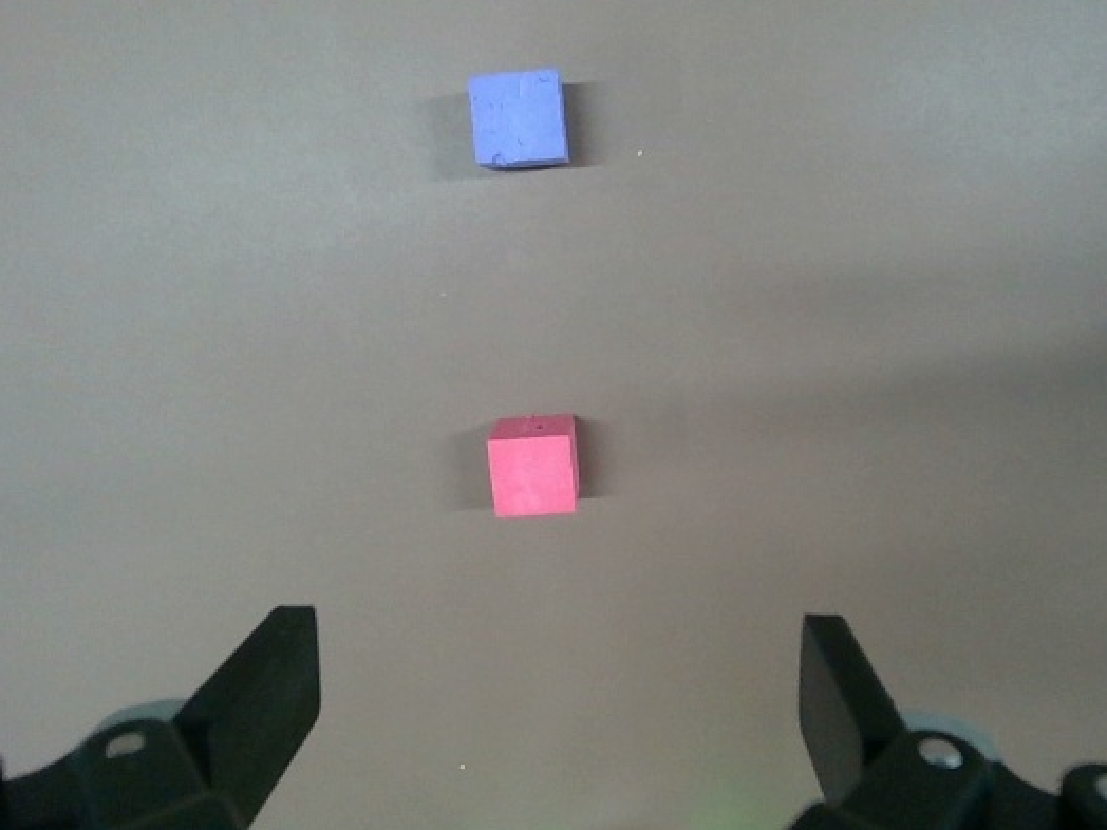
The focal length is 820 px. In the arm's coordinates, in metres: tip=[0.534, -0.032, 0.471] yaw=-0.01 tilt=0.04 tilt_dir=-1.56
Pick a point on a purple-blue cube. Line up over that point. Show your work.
Purple-blue cube: pixel (516, 121)
Spot straight below the gripper: (599, 354)
Error right in the picture ≈ -0.051 m
Error up in the picture ≈ 0.169 m
Picture right, in the arm's axes = (cos(yaw), sin(yaw)) = (cos(-0.01), sin(-0.01)) = (1.000, -0.010)
Picture up, in the arm's axes = (-sin(yaw), cos(yaw)) = (0.010, 1.000)
Move = error right × picture right + error up × picture up = -0.051 × (1.000, -0.010) + 0.169 × (0.010, 1.000) = (-0.049, 0.170) m
Target = tip + move = (0.534, -0.032) + (-0.049, 0.170) = (0.485, 0.138) m
Distance to move = √((-0.049)² + 0.170²) = 0.177 m
Lined up already (within 0.02 m)? 0.177 ≥ 0.02, so no
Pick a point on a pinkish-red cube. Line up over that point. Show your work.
Pinkish-red cube: pixel (533, 469)
Spot straight below the gripper: (599, 354)
Error right in the picture ≈ -0.049 m
Error up in the picture ≈ -0.075 m
Picture right, in the arm's axes = (cos(yaw), sin(yaw)) = (cos(-0.01), sin(-0.01)) = (1.000, -0.010)
Picture up, in the arm's axes = (-sin(yaw), cos(yaw)) = (0.010, 1.000)
Move = error right × picture right + error up × picture up = -0.049 × (1.000, -0.010) + (-0.075) × (0.010, 1.000) = (-0.050, -0.075) m
Target = tip + move = (0.534, -0.032) + (-0.050, -0.075) = (0.484, -0.107) m
Distance to move = √((-0.050)² + (-0.075)²) = 0.090 m
Lined up already (within 0.02 m)? 0.090 ≥ 0.02, so no
